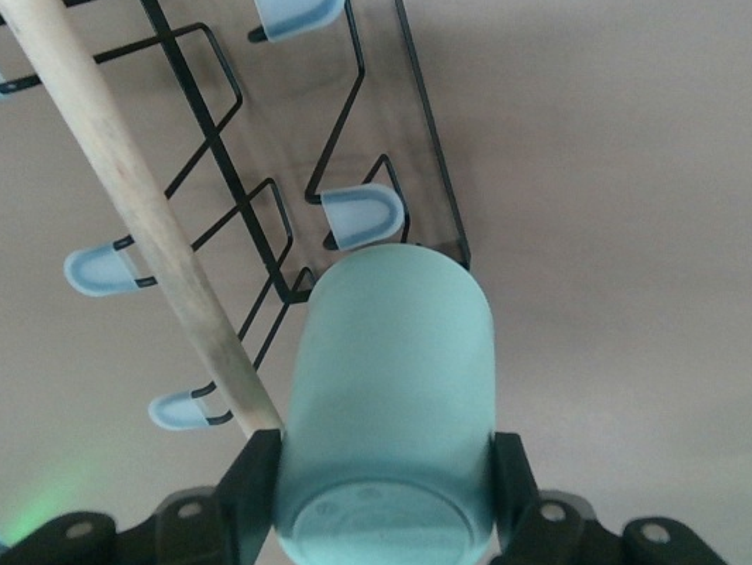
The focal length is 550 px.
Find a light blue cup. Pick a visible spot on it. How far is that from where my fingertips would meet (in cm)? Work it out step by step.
Where the fingertips would meet: pixel (390, 458), depth: about 16.4 cm
Light blue cup: pixel (384, 500), depth: about 12.3 cm
Ahead = object depth - fingertip depth = 12.3 - 16.4 = -4.1 cm
Right of the fingertips: about 0.1 cm
Down from the fingertips: about -0.5 cm
Distance = sqrt(ahead^2 + right^2 + down^2) = sqrt((-4.1)^2 + 0.1^2 + (-0.5)^2) = 4.1 cm
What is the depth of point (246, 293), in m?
0.383
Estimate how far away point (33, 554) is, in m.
0.099
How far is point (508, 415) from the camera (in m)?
0.420
